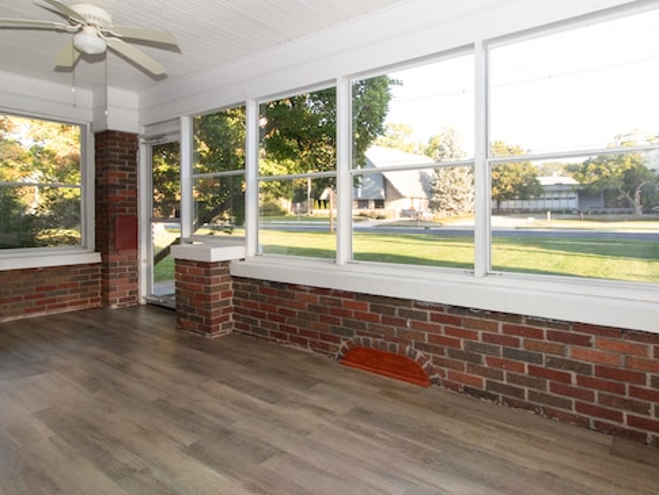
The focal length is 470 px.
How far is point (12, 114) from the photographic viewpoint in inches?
211

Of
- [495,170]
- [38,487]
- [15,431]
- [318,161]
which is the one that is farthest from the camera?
[318,161]

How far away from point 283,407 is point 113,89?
476cm

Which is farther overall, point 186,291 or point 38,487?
point 186,291

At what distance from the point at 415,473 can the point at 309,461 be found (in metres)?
0.52

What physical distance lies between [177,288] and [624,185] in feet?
13.3

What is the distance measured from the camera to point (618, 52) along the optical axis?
281cm

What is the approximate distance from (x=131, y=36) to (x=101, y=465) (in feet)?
8.95

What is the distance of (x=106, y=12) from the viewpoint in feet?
11.4

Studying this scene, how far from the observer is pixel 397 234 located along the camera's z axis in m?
3.80

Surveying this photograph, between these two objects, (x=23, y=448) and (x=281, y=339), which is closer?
(x=23, y=448)

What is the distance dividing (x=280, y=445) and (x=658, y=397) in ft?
6.62

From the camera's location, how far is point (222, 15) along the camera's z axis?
3.78 m

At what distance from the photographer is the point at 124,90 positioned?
592 centimetres

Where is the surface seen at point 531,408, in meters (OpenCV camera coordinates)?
(1.25, 1.00, 2.93)

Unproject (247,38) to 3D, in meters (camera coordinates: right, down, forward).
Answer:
(-0.74, -1.89, 4.27)

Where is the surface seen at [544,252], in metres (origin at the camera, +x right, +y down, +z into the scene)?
(1.41, 0.03, 3.13)

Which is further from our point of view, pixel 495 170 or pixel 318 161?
pixel 318 161

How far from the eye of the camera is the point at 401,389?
10.8 feet

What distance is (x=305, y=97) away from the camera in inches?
174

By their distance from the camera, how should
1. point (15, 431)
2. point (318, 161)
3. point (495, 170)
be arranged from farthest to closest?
point (318, 161)
point (495, 170)
point (15, 431)

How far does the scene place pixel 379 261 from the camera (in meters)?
3.87

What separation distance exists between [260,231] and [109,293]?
8.28ft
